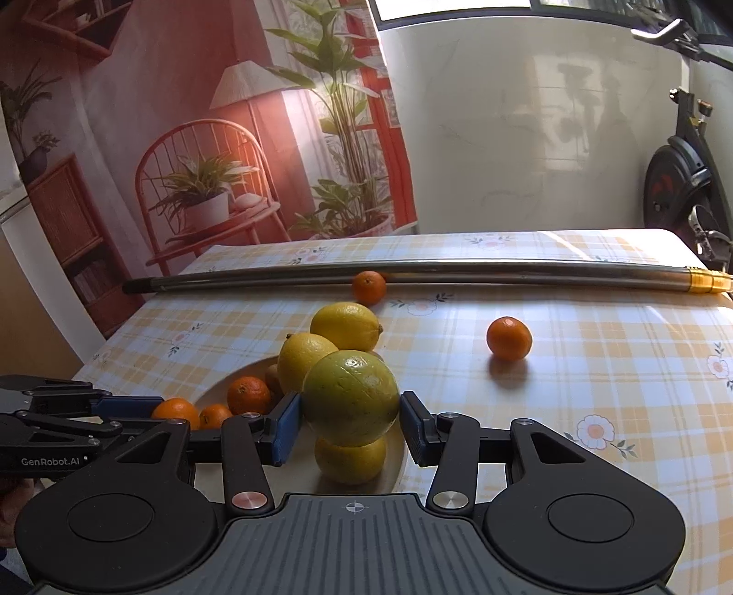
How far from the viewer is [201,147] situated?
84.6 cm

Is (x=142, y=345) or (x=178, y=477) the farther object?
(x=142, y=345)

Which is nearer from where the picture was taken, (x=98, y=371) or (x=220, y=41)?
(x=98, y=371)

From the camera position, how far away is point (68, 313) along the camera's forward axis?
0.892 metres

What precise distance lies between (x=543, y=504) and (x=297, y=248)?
1.854 feet

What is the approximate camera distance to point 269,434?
0.098 meters

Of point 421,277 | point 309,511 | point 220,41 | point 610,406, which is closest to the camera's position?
point 309,511

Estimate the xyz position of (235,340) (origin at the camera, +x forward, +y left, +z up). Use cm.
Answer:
(39.9, 14.1, -2.4)

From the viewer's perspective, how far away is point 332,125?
0.982 meters

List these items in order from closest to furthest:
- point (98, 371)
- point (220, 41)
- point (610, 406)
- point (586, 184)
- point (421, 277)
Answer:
point (610, 406)
point (421, 277)
point (98, 371)
point (220, 41)
point (586, 184)

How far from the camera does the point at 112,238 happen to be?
84.3cm

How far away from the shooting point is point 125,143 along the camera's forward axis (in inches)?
28.95

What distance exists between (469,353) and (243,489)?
265 mm

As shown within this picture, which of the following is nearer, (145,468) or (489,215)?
(145,468)

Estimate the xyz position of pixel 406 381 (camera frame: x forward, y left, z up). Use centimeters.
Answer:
(28.7, -4.7, -5.2)

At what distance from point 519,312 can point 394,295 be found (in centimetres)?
14.4

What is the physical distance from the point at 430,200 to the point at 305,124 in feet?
2.178

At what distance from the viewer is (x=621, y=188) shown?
3.371 feet

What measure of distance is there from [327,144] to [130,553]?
1.147m

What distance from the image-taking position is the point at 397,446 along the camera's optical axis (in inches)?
8.45

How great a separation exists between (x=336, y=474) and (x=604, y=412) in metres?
0.202

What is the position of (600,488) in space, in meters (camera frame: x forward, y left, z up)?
(0.051, -0.052, -0.035)

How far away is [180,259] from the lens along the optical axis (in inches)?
38.65
